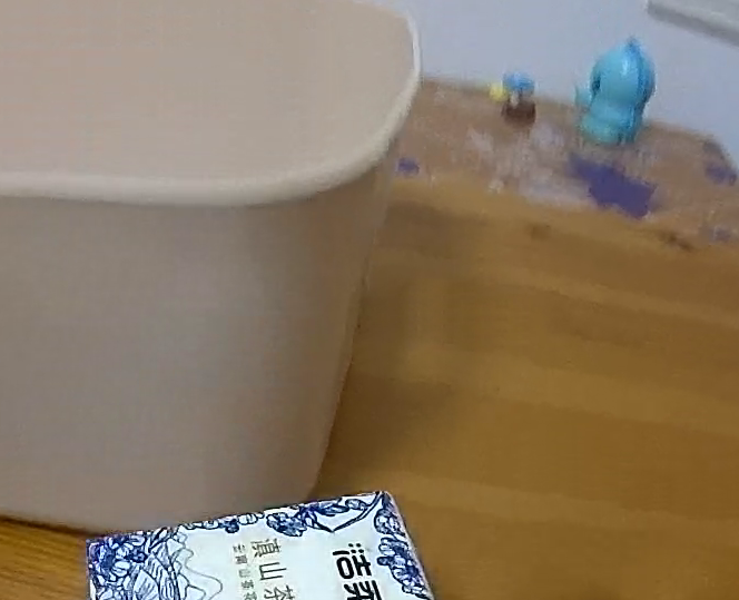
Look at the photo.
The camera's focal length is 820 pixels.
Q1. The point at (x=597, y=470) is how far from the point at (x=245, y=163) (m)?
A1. approximately 0.191 meters

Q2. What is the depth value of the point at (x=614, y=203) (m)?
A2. approximately 0.473 meters

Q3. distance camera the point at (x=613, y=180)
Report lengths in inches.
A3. approximately 19.7 inches

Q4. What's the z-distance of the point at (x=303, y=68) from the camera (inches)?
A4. approximately 13.0 inches

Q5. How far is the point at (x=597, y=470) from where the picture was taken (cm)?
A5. approximately 27.9 centimeters

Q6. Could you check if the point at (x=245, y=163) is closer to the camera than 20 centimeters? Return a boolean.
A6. false

